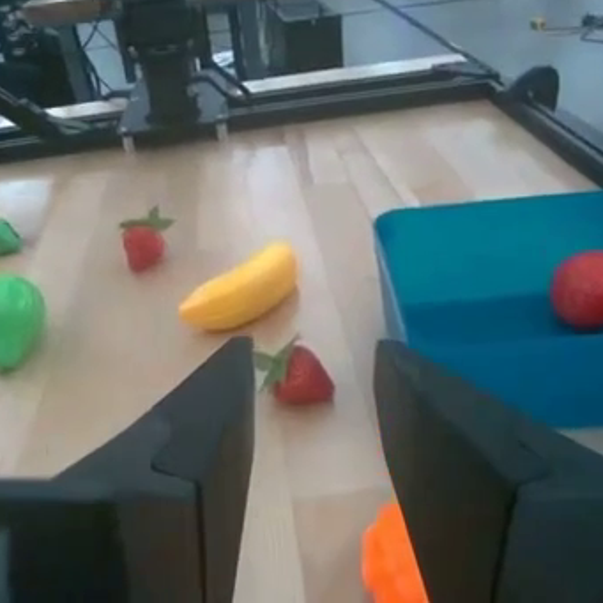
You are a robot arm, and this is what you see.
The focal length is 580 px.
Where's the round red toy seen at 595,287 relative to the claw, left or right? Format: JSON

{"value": "right"}

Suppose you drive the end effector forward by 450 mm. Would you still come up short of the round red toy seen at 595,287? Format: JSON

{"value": false}

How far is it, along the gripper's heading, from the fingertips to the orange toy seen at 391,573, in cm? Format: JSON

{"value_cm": 6.0}

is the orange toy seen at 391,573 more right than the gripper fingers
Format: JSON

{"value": true}

